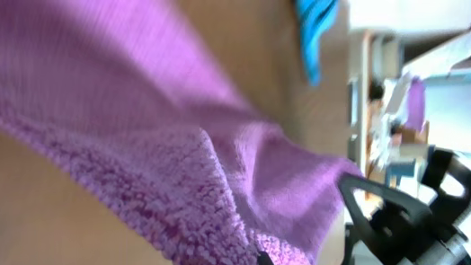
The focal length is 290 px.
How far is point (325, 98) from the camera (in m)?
0.686
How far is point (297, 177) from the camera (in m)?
0.276
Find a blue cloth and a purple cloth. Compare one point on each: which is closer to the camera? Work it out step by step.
Blue cloth: at (321, 21), depth ≈ 50.0 cm
Purple cloth: at (415, 101), depth ≈ 159.5 cm
Depths: 50.0 < 159.5
Answer: blue cloth
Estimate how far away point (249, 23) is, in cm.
36.8
